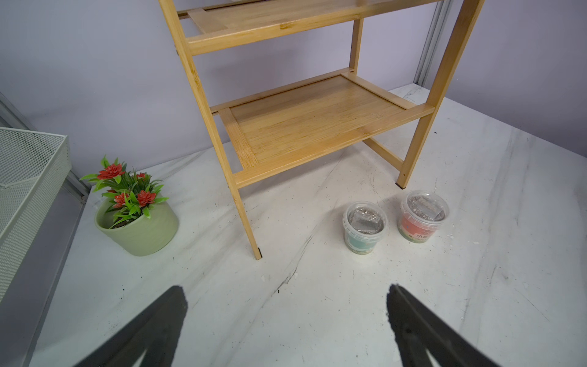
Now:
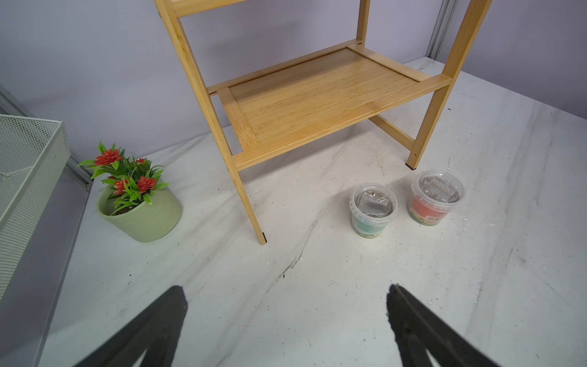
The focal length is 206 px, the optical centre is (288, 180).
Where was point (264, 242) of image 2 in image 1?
[259, 257]
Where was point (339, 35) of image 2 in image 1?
[333, 63]
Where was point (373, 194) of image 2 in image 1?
[365, 211]
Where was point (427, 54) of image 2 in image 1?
[415, 81]
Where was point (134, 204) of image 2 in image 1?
[133, 217]
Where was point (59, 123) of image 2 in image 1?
[63, 137]
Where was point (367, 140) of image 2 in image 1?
[360, 159]
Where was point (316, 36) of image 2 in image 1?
[312, 63]
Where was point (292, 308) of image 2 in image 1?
[286, 323]
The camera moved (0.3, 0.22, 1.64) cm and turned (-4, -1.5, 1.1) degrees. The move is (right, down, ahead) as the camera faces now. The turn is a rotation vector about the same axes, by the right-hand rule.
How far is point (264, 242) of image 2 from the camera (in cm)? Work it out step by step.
In image 1: (259, 257)
Lens distortion: small
Without the rotation = (259, 257) rotated by (4, 1.5, -1.1) degrees = (266, 241)
Parallax in x = 266 − 264 = 2 px, too small to triangulate
Estimated depth ≈ 36.3 cm
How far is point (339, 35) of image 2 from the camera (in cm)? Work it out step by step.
In image 1: (333, 63)
Lens distortion: small, but non-square pixels can throw off triangulation
Estimated depth ≈ 61.2 cm
